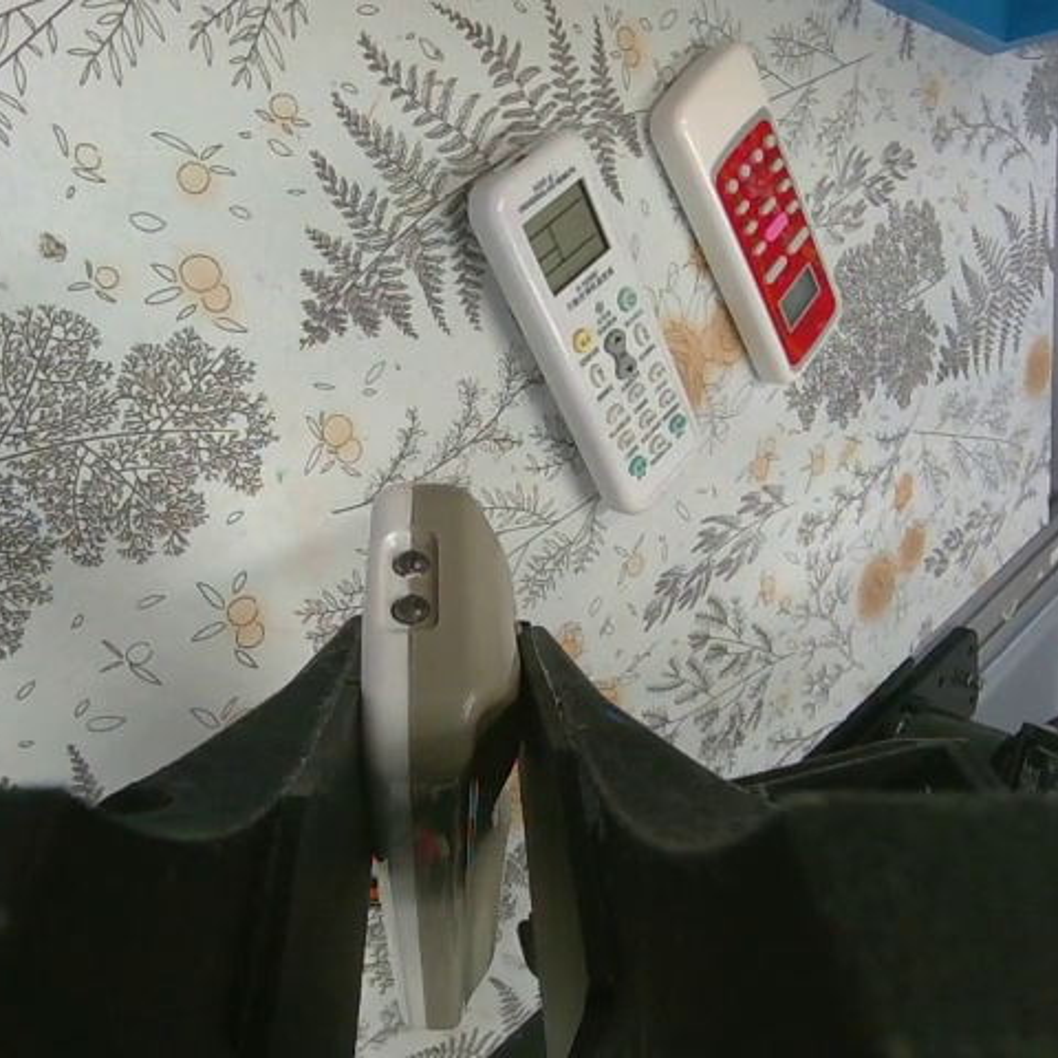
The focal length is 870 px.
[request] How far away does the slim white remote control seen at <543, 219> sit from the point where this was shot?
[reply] Around 272 mm.
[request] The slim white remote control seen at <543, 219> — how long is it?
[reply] Approximately 128 mm.
